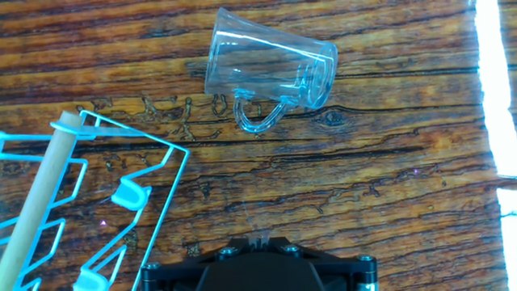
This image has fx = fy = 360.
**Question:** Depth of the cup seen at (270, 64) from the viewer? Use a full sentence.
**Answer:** The cup seen at (270, 64) has a depth from the camera of 40 cm.

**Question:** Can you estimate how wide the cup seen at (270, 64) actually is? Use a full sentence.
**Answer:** The physical width of the cup seen at (270, 64) comes out to 13 cm.

